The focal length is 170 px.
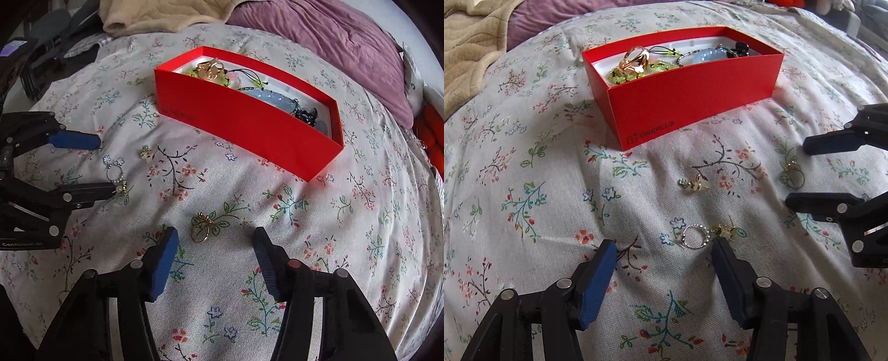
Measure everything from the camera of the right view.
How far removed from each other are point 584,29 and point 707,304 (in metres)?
0.42

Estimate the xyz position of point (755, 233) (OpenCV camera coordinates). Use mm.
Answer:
(55, 28, 115)

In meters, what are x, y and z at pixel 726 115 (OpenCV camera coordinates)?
(0.054, -0.065, 0.173)

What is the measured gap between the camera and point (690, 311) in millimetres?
92

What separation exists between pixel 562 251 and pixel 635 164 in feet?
0.26

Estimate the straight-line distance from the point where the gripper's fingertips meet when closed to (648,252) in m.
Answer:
0.02

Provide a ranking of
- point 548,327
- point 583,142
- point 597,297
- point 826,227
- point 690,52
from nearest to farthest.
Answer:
1. point 548,327
2. point 597,297
3. point 826,227
4. point 583,142
5. point 690,52

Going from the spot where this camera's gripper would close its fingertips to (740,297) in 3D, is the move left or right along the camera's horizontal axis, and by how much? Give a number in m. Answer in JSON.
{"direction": "right", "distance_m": 0.028}

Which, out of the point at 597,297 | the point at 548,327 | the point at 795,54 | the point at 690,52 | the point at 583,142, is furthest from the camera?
the point at 795,54

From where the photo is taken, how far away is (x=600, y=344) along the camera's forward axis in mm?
80

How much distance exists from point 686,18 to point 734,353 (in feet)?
1.59

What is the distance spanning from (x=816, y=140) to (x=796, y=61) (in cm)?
22.5

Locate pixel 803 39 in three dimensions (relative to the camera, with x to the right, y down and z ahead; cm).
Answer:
(33.4, -35.8, 31.1)

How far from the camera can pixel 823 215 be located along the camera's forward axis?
0.327 ft

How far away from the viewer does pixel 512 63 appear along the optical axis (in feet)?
0.81

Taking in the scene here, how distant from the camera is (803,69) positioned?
0.23 meters

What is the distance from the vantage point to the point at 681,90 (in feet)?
0.45

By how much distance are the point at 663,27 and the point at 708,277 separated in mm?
393

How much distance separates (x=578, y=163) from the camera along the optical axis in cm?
14.3

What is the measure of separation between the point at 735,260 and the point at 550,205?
0.12m

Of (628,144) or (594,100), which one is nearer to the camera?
(628,144)

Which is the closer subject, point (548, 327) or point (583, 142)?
point (548, 327)

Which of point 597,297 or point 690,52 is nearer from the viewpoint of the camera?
point 597,297

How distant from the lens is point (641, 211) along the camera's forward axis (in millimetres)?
125

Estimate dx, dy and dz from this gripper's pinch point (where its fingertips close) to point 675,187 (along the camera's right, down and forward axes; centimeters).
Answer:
(0.6, -3.4, 0.4)

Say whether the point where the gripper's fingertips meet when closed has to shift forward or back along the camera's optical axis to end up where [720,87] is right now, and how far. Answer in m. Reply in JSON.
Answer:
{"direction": "forward", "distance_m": 0.020}

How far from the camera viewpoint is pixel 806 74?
0.22 meters
